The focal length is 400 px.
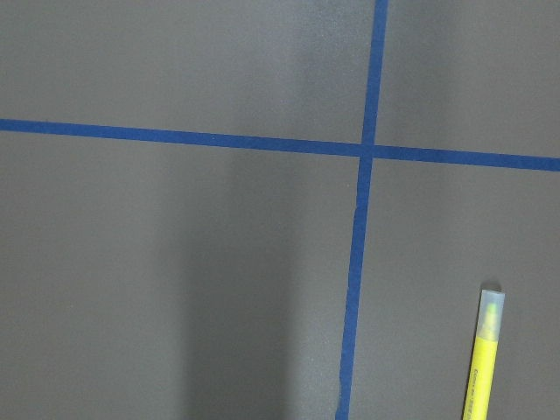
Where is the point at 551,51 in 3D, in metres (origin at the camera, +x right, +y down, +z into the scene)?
(0.173, -0.100, 0.256)

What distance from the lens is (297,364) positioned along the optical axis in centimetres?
27.2

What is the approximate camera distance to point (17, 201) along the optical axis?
0.894ft

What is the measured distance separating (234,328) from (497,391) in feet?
0.595

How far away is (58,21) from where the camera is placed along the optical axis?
265 millimetres

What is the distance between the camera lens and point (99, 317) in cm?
27.5

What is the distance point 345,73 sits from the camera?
0.854ft

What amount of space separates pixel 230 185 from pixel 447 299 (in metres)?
0.161

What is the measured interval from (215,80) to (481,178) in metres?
0.184

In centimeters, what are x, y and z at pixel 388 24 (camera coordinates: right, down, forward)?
(7.0, -11.8, 25.8)

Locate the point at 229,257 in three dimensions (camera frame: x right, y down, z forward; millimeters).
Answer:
(-34, 33, 269)

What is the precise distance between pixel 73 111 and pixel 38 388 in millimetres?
193

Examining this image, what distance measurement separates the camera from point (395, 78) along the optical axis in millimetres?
260

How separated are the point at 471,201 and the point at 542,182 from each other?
48 mm

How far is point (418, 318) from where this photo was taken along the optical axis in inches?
10.51

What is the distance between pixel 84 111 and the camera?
26.8 centimetres

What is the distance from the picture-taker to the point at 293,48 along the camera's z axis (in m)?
0.260

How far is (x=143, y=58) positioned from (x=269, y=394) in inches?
9.42
